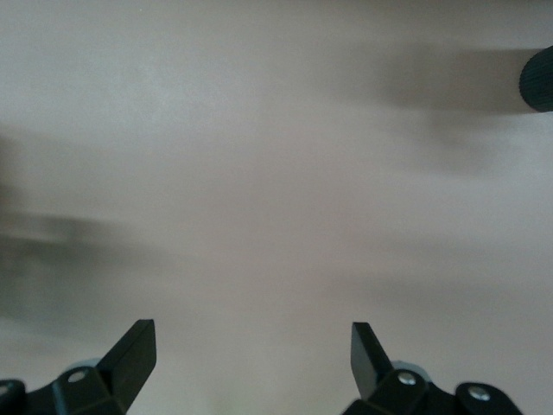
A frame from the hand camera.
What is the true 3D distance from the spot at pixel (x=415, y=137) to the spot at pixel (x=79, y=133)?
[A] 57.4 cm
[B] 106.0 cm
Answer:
A
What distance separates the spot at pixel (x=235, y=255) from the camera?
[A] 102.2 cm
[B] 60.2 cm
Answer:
B
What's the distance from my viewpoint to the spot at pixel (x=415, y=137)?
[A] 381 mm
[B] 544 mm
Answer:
B
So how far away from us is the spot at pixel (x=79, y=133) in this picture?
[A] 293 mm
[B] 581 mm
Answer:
B
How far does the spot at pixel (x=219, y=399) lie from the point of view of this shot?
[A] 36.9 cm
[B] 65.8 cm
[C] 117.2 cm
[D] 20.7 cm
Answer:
B
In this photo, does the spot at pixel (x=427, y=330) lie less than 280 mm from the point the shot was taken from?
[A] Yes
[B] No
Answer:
B
